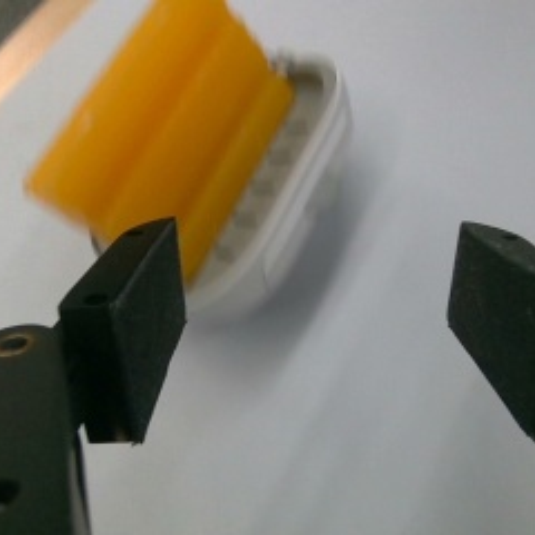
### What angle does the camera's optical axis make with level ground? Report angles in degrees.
67 deg.

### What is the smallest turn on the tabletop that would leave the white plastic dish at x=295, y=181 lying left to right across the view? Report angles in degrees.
71 deg.

